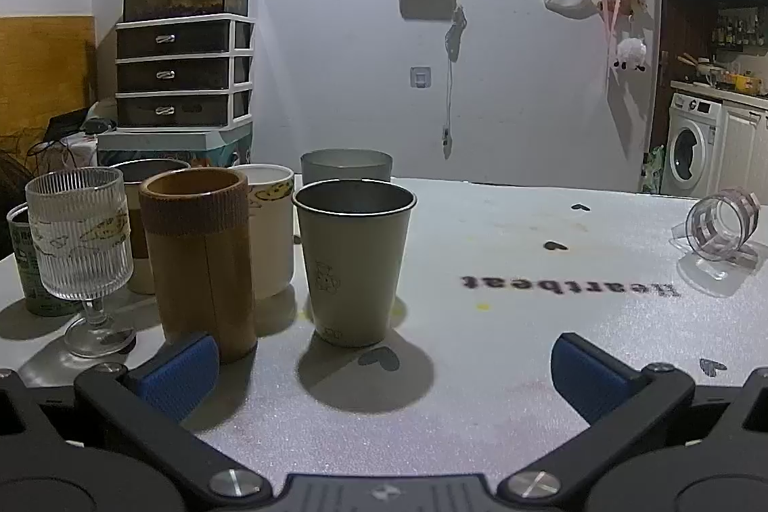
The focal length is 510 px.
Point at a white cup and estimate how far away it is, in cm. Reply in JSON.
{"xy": [268, 230], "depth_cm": 37.5}
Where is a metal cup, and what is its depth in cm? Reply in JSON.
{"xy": [354, 267], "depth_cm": 31.3}
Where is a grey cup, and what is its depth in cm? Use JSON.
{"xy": [346, 166], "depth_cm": 36.9}
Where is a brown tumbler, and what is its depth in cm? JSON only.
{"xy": [200, 264], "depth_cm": 28.4}
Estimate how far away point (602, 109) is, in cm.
124.9
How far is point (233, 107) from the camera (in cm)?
117.5
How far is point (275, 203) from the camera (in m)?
0.369
